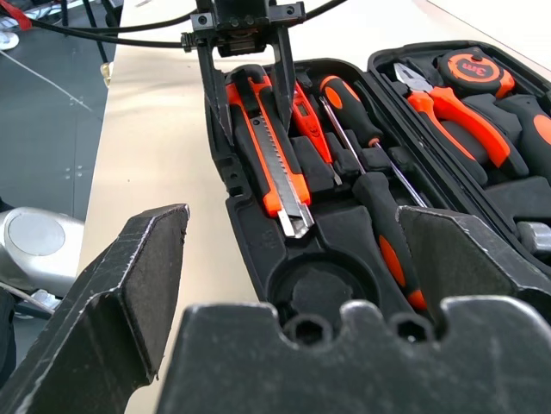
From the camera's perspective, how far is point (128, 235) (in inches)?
2.80

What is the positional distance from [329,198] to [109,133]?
0.637 feet

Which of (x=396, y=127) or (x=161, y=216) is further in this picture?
(x=396, y=127)

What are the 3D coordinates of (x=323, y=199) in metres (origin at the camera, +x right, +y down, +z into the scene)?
(0.034, -0.004, 0.231)

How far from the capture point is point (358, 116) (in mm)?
271

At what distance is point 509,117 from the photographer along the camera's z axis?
0.268 m

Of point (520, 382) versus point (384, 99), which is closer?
point (520, 382)

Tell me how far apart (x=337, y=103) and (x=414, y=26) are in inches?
9.43

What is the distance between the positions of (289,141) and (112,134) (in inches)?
6.17

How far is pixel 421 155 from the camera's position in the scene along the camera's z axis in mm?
240

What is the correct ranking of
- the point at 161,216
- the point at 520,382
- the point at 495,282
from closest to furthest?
the point at 520,382 < the point at 495,282 < the point at 161,216

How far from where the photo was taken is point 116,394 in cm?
6.2

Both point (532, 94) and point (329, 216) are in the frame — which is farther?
point (532, 94)

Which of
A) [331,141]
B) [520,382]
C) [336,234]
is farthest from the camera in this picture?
[331,141]

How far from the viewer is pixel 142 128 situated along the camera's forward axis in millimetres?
294

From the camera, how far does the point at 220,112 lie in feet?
0.770

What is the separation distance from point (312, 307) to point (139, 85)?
27.6 cm

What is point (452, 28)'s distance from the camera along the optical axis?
0.429 meters

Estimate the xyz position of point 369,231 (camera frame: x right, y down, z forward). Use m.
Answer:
(0.057, 0.016, 0.203)

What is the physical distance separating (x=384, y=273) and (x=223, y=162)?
0.123 metres

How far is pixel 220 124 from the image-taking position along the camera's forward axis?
0.794 ft

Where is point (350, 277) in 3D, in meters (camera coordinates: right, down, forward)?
(0.043, 0.040, 0.192)
